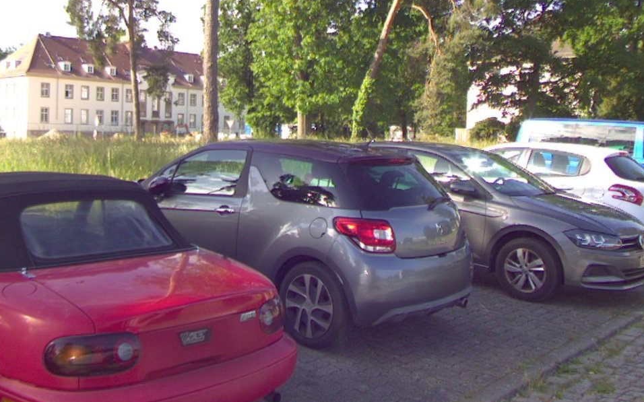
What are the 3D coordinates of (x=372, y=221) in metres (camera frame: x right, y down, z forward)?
(0.35, 0.13, 4.90)

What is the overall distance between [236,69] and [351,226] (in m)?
67.4

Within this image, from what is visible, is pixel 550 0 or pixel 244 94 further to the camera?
pixel 244 94

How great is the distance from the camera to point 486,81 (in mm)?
52409

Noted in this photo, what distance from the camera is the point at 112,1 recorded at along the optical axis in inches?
1986

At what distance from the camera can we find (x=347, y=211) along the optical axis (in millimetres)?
4901

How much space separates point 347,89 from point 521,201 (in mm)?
38349

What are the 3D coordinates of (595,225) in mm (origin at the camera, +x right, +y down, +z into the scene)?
(2540, 205, 6804)

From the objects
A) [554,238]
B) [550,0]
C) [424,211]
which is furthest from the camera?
[550,0]

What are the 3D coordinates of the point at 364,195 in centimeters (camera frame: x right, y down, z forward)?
(28, -4, 482)

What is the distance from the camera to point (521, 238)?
7007 millimetres

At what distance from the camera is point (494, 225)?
713cm

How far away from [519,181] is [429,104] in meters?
35.6

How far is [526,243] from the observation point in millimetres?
6964

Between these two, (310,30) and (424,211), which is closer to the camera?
(424,211)

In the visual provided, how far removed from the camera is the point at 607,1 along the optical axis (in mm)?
50532

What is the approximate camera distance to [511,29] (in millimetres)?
49613

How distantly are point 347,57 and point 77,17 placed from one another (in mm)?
21602

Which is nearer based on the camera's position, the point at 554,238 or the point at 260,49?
the point at 554,238

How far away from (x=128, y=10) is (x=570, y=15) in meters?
34.7

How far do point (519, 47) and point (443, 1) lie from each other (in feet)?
30.8

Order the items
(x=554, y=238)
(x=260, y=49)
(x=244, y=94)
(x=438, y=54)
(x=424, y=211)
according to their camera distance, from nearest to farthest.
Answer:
(x=424, y=211) → (x=554, y=238) → (x=438, y=54) → (x=260, y=49) → (x=244, y=94)

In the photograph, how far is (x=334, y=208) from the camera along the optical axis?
4.94m
